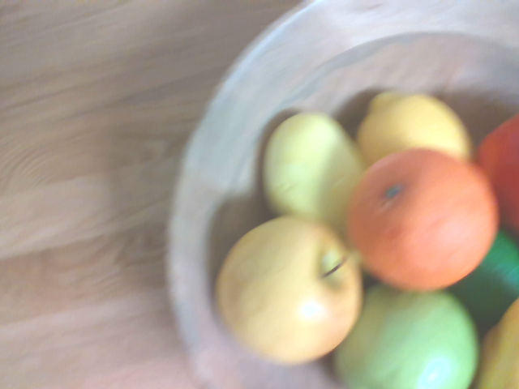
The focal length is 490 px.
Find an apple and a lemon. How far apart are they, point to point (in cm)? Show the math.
Apple: pixel (289, 283), depth ≈ 27.1 cm
Lemon: pixel (401, 121), depth ≈ 31.4 cm
Gap across the image ≈ 12.0 cm
Depth gap = 31.4 - 27.1 = 4.3 cm
Distance = √(gap across the image² + depth gap²) = √(12.0² + 4.3²) = 12.7 cm
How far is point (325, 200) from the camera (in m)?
0.313
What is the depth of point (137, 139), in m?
0.411
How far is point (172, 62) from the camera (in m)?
0.421
